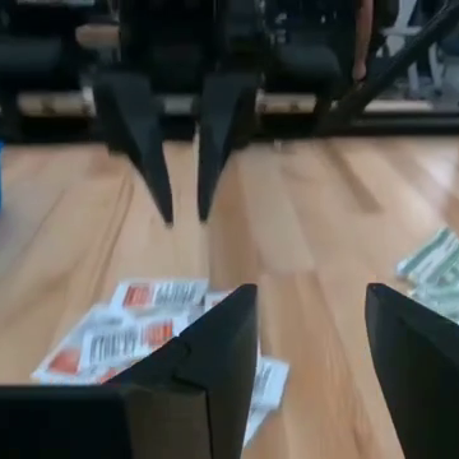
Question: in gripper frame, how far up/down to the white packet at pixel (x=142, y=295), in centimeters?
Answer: Move the gripper 8.2cm down.

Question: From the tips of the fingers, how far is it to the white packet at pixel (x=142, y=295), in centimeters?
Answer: Around 20.4cm, I'd say.

